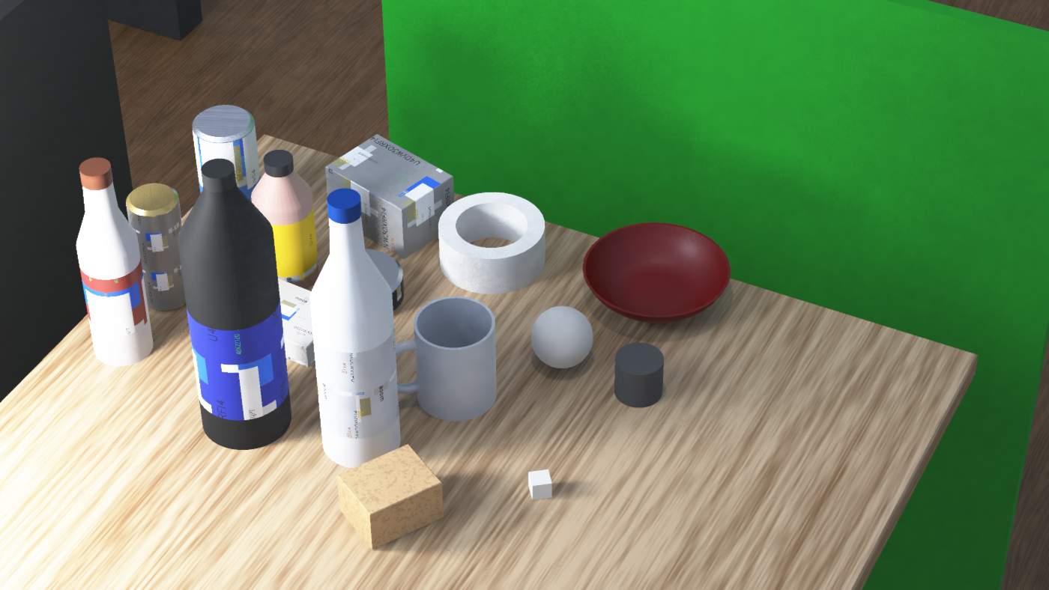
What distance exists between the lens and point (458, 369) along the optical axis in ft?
7.320

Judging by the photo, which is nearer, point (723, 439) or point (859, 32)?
point (723, 439)

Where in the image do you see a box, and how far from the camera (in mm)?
(393, 193), 2444 mm

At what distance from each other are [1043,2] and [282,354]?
242.4 centimetres

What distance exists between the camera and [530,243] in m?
2.409

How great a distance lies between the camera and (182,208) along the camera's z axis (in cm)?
379.7

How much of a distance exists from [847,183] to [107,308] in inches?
34.90

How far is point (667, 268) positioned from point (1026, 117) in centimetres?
43.0

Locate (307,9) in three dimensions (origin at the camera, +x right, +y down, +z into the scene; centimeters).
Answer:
(-39.8, -52.5, 424.2)

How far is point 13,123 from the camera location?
2551 mm

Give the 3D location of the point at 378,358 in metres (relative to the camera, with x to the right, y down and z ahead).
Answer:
(-0.136, 0.059, 2.145)

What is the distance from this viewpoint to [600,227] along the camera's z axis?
289.7 centimetres

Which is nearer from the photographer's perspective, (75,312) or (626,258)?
(626,258)

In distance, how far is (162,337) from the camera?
2.374m

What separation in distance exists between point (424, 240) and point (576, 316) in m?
0.250

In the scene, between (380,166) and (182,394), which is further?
(380,166)

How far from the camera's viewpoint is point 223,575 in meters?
2.122

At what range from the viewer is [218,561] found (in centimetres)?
213.6
